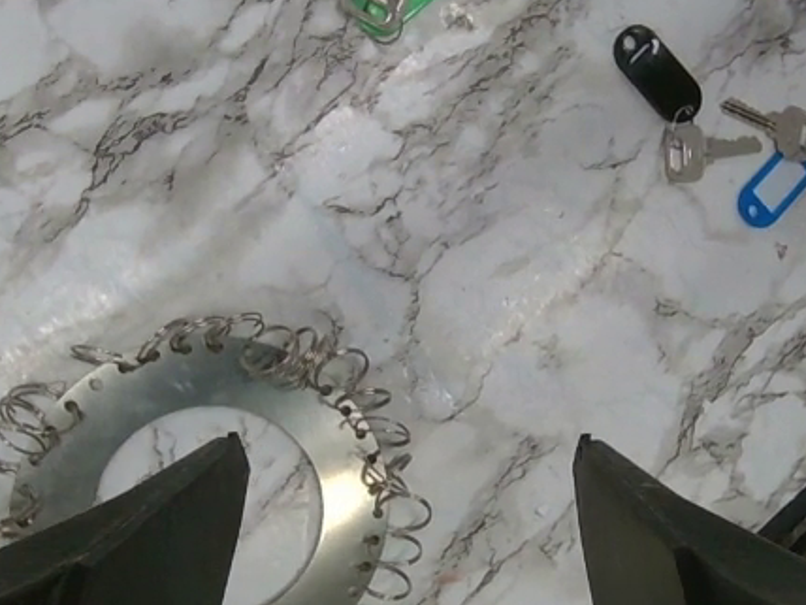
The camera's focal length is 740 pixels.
width of the black oval-tagged key near (646, 59) (millimeters) = 22
the black oval-tagged key near (646, 59) measured length (millimeters) = 48
true width of the small blue-tagged key near (780, 181) (millimeters) = 23
direct distance the small blue-tagged key near (780, 181)–the black oval-tagged key near (646, 59) (millimeters) = 89
